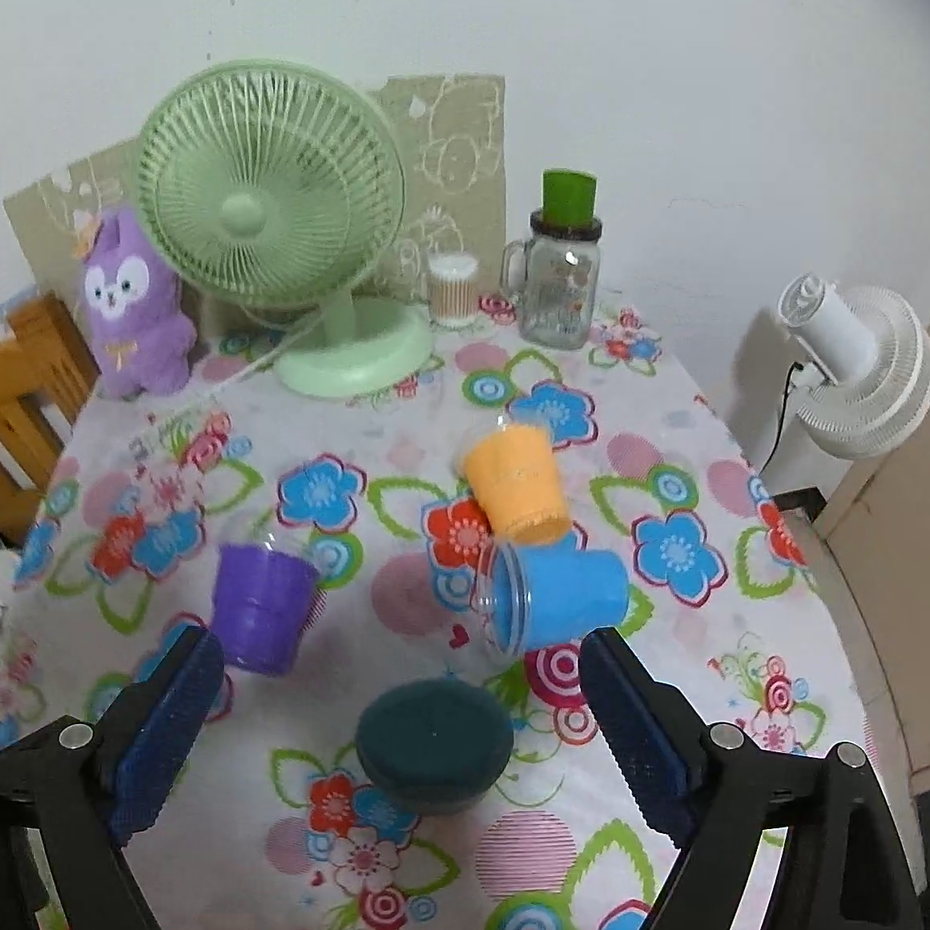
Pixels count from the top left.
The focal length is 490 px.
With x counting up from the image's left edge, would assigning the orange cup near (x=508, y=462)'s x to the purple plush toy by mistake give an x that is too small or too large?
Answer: too large
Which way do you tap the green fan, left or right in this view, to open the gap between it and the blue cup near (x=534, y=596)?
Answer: left
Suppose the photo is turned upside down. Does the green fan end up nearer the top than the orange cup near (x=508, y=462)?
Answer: no
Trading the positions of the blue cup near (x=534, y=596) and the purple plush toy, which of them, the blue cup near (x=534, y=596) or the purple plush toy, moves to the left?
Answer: the blue cup
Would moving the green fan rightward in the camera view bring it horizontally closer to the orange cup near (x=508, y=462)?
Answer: yes
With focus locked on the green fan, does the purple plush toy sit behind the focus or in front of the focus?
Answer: behind the focus
